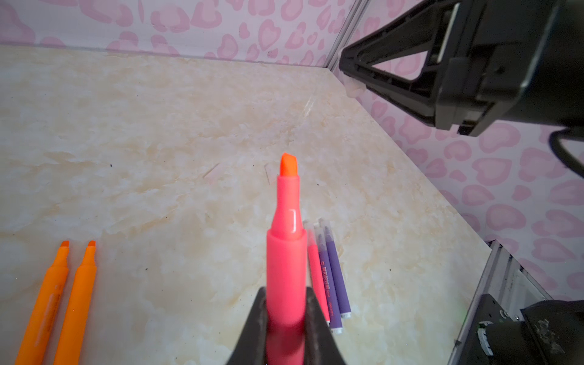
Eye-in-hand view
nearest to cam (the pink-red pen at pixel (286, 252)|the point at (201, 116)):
the pink-red pen at pixel (286, 252)
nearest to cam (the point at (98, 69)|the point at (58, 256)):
the point at (58, 256)
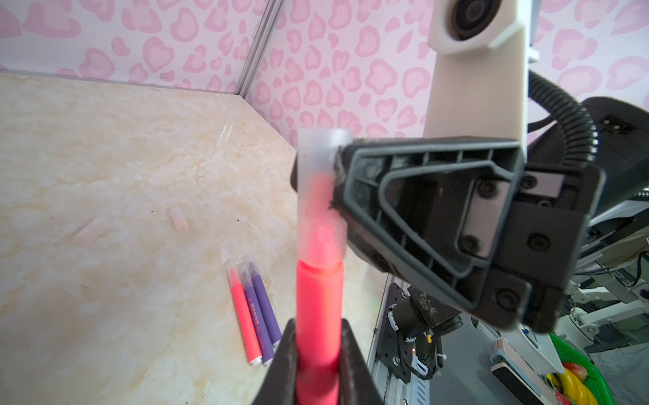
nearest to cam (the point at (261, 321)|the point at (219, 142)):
the point at (261, 321)
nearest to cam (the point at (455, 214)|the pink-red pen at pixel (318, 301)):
the pink-red pen at pixel (318, 301)
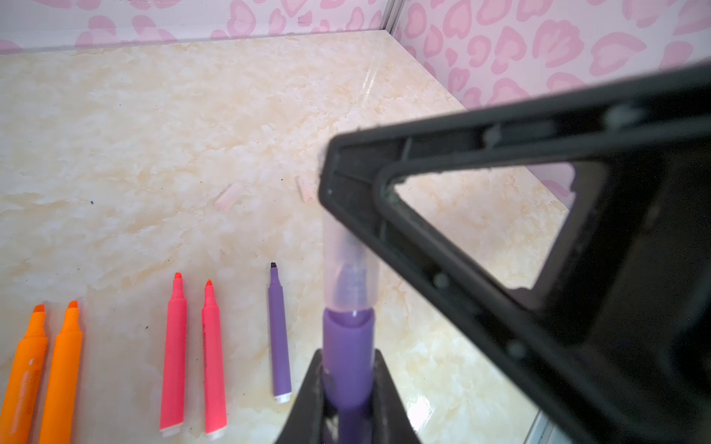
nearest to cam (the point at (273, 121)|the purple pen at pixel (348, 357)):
the purple pen at pixel (348, 357)
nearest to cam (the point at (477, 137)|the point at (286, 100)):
the point at (477, 137)
